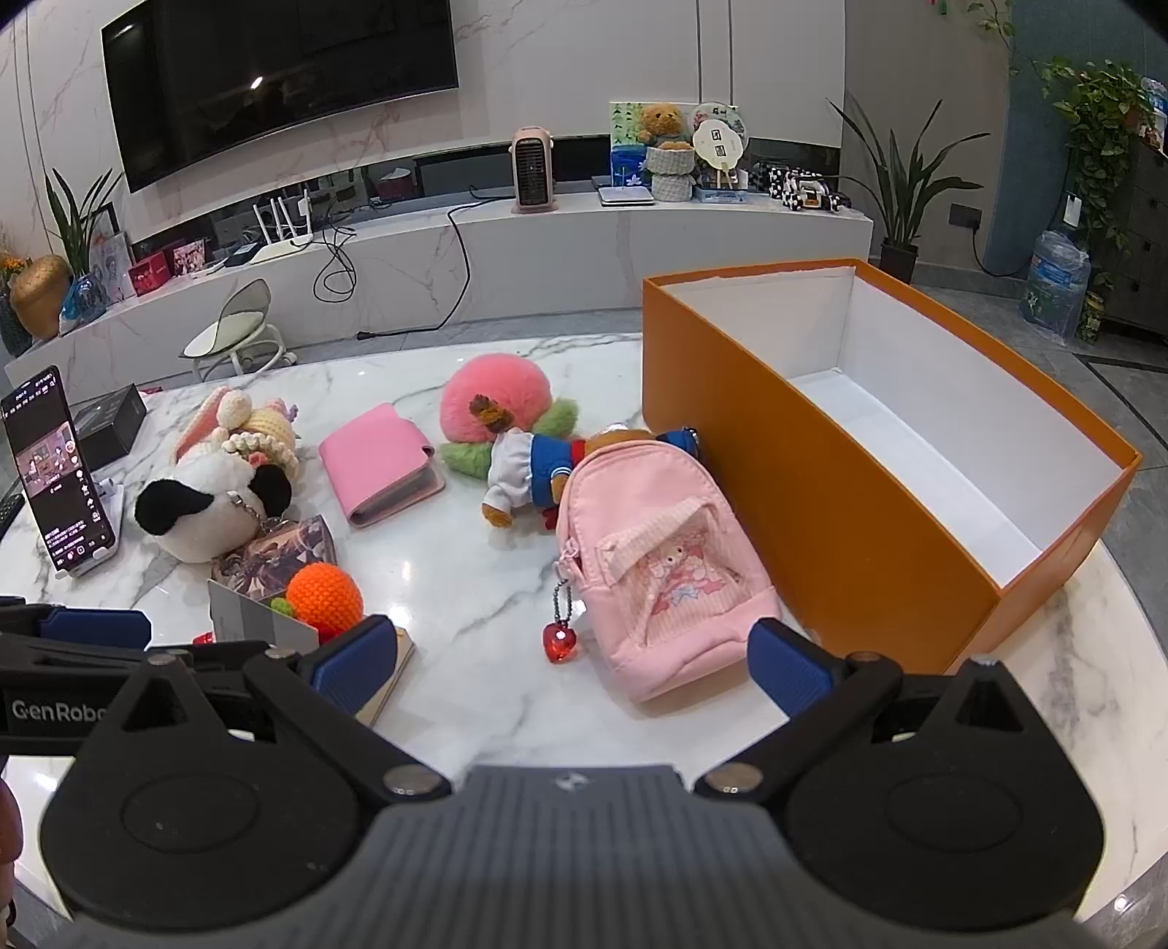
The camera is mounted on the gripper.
Q1. The pink mini backpack at (671, 581) doesn't move. Which way, right or left, does the orange box at (877, 430) need to travel in the image to reach it?
A1. Left.

Q2. So if the knit orange ball at (326, 598) were to go to where the pink mini backpack at (671, 581) is, what's that move in the camera's left/right, up/down and forward/back? Round it.
A2. Right: 7 inches, then up: 0 inches, then forward: 0 inches.

Q3. From where the camera sits, is the pink mini backpack at (671, 581) farther or closer than the orange box at (877, 430)?
A3. Closer.

Q4. Looking at the gripper camera image, is the pink mini backpack at (671, 581) wider than 7 inches? True or false?
A4. False.

Q5. Should the pink mini backpack at (671, 581) go down or up in the frame in order to reach the orange box at (877, 430)?
A5. Up.

